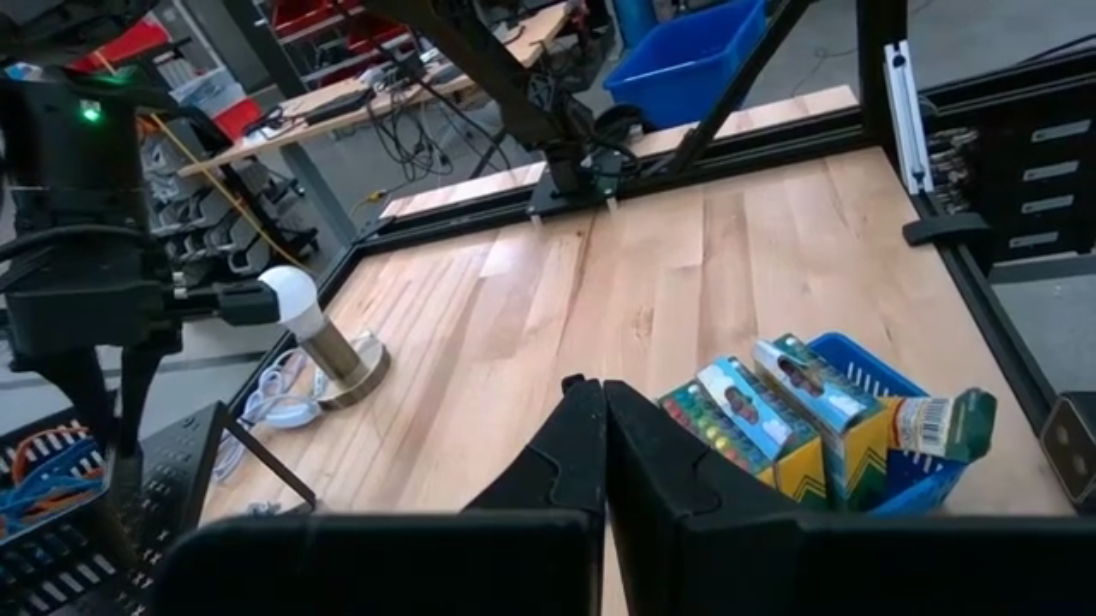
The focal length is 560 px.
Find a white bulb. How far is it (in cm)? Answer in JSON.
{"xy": [291, 283], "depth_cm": 54.5}
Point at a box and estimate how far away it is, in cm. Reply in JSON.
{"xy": [778, 430], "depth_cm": 26.9}
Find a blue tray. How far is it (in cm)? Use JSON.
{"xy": [922, 476], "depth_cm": 28.7}
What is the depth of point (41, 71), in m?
0.28
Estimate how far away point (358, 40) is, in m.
4.29
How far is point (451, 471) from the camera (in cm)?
46.9
